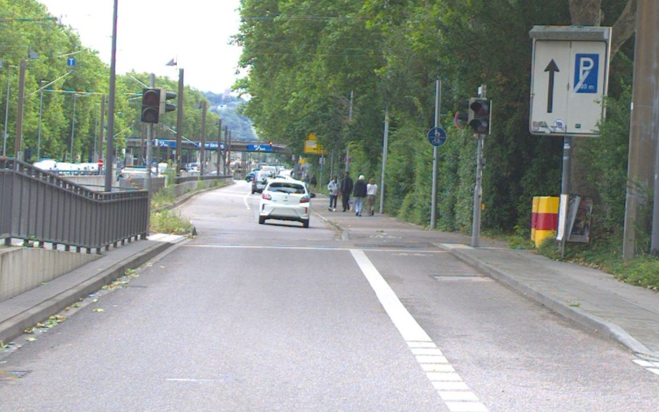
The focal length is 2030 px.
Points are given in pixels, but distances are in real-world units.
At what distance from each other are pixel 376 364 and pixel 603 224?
21427mm

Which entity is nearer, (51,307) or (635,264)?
(51,307)

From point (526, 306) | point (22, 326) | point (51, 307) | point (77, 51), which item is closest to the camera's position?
point (22, 326)

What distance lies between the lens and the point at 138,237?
35430 millimetres

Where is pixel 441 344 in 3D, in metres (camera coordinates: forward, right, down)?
(18.47, 1.02, 1.25)

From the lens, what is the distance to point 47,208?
77.2 feet

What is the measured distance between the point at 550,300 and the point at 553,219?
19.4 metres

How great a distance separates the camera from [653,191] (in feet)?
110

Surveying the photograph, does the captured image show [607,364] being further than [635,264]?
No

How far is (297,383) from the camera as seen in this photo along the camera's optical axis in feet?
48.8

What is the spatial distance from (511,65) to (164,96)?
841cm

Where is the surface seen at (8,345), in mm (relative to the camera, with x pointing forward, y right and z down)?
(16942, -2679, 1159)

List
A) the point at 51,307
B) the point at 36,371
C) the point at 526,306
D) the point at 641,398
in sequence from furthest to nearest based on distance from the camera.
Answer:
the point at 526,306, the point at 51,307, the point at 36,371, the point at 641,398

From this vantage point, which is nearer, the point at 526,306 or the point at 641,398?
the point at 641,398

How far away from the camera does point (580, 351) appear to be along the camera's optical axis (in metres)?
18.2

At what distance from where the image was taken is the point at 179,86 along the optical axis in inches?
1746

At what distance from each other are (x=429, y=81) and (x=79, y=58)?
1690cm

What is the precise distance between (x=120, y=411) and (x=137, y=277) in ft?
51.2

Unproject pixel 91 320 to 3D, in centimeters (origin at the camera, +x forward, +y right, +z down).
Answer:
(2049, -240, 114)

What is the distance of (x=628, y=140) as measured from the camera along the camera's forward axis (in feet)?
117

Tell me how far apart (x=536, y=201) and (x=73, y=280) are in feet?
84.8

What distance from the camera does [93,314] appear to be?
2148 cm

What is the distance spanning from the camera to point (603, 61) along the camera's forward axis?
123 feet
